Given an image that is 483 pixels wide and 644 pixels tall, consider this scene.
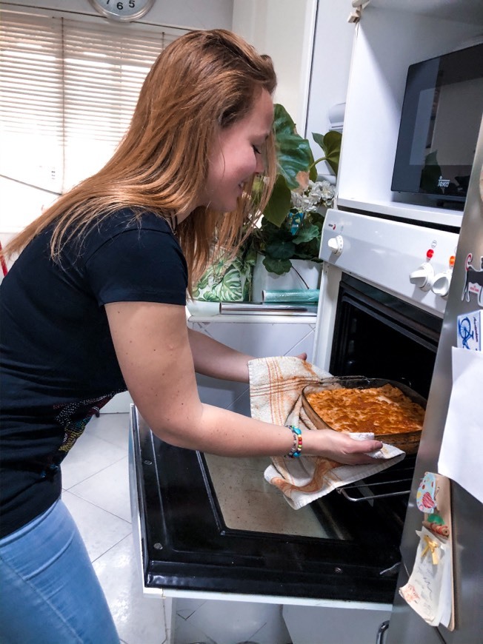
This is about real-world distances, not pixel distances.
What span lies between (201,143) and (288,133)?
800 millimetres

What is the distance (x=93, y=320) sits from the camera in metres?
0.73

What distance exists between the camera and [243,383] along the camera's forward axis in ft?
4.07

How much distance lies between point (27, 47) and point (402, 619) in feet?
10.3

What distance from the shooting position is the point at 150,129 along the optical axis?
749mm

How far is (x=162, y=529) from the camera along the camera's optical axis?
2.52ft

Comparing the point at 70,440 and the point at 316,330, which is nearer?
the point at 70,440

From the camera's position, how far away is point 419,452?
65cm

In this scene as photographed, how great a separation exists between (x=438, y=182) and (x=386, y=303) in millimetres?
249

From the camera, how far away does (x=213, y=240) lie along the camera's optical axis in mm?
1113

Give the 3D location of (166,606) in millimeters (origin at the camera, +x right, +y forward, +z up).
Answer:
(-237, 1558, -897)

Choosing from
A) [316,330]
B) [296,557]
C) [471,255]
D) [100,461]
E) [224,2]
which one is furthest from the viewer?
[224,2]

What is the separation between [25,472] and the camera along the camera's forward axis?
2.50 ft

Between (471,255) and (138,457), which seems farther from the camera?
(138,457)

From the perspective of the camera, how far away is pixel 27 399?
74 cm

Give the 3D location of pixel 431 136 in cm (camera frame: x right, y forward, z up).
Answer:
(37, 96, 36)

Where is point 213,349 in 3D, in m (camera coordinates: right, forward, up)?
(-0.06, 1.11, -0.06)

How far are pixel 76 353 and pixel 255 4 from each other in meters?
2.13

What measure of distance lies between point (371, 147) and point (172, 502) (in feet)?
2.75

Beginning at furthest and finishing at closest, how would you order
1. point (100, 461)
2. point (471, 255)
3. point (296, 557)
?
point (100, 461)
point (296, 557)
point (471, 255)

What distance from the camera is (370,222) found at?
0.92 meters

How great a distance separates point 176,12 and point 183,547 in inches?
115

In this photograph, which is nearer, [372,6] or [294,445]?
[294,445]
